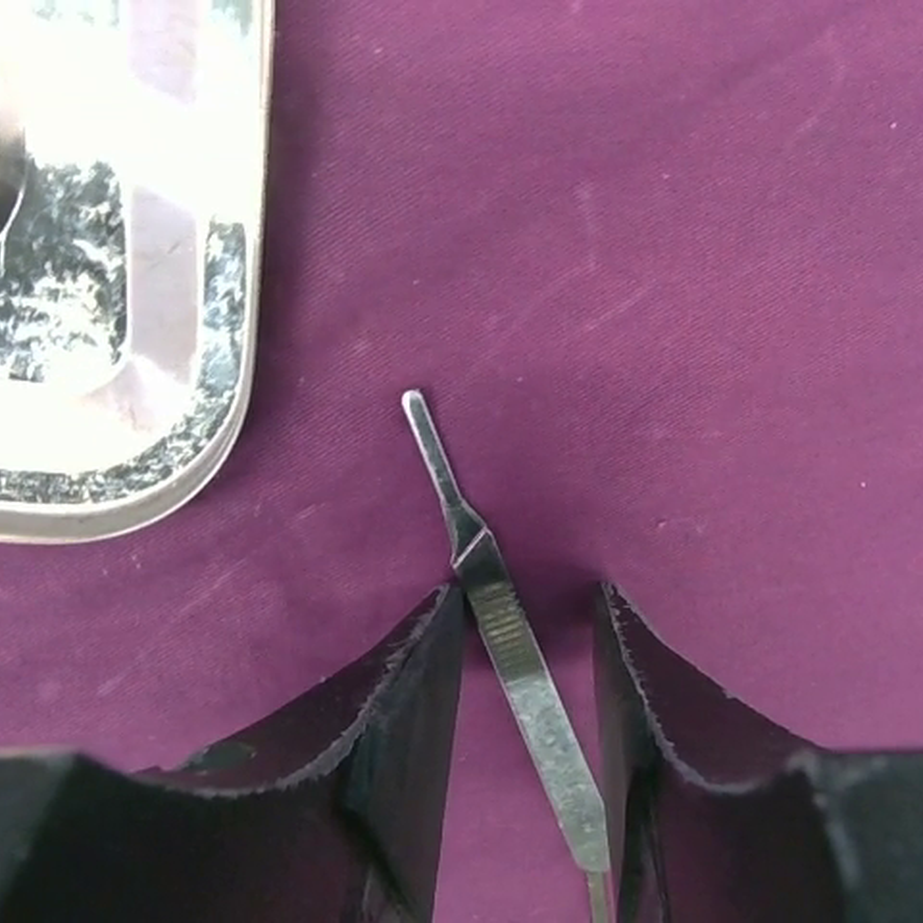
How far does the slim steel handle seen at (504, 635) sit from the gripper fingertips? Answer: 1.1 centimetres
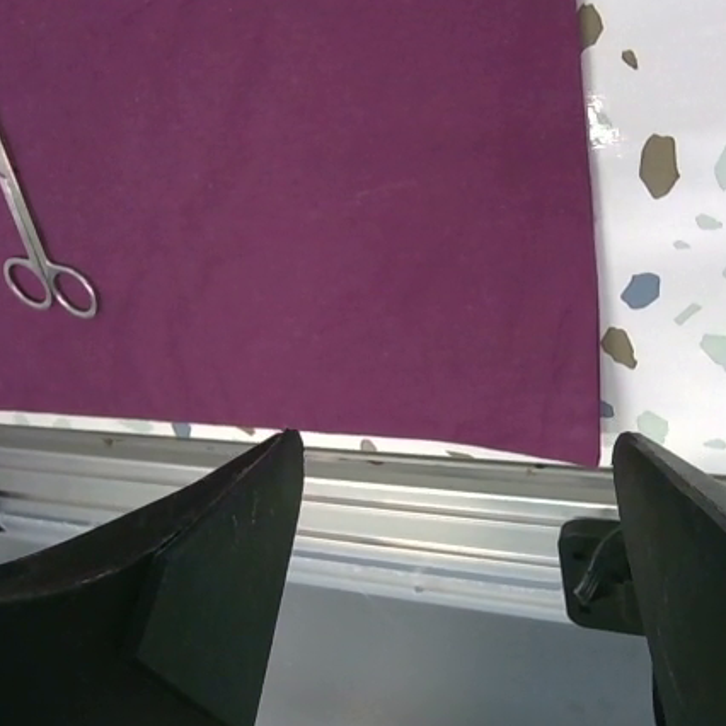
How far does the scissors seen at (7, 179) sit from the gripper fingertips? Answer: 26.2 centimetres
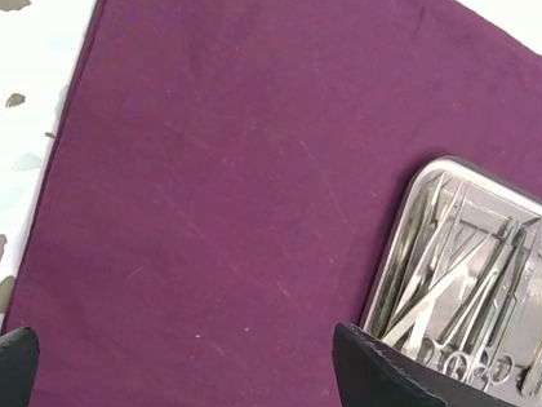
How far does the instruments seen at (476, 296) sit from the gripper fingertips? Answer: 31.1 centimetres
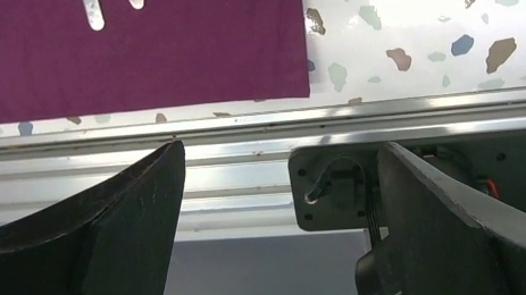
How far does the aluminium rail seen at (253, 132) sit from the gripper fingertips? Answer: 18.5 centimetres
